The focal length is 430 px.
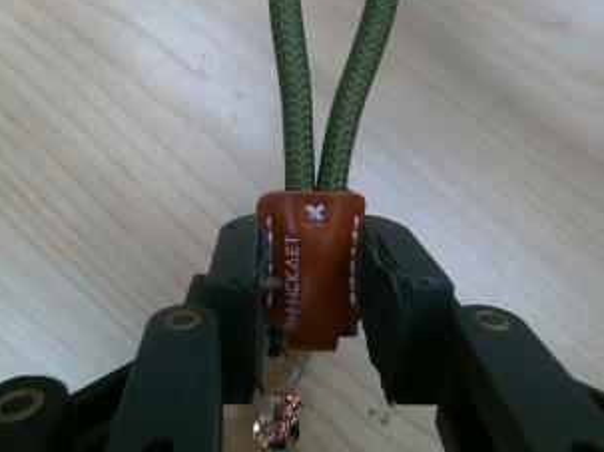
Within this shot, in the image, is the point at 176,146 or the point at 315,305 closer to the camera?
the point at 315,305

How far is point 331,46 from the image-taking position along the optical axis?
153 millimetres

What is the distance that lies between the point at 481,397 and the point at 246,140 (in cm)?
11.1

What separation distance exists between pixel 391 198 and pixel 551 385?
0.315 ft

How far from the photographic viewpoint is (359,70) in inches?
3.84

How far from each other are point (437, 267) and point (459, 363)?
1.8 cm

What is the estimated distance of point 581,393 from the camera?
58 mm

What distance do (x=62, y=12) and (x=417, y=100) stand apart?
0.423 ft

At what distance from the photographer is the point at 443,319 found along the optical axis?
7.7 centimetres

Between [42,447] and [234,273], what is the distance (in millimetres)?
39

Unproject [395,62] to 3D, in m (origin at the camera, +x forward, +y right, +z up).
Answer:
(0.154, 0.033, 0.057)

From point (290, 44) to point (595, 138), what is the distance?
0.398 feet

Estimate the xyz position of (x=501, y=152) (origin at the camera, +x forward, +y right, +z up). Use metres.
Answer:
(0.154, 0.069, 0.025)

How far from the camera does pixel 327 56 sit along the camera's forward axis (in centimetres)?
15.2

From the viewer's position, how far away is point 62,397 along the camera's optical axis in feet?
0.187

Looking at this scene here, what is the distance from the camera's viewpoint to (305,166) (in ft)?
0.329

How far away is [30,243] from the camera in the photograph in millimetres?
142

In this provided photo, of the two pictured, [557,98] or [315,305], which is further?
[557,98]

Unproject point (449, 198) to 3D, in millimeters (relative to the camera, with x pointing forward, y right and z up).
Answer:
(151, 50, 10)

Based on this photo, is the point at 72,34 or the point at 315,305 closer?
the point at 315,305

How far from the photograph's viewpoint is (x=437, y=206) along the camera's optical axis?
15.1cm
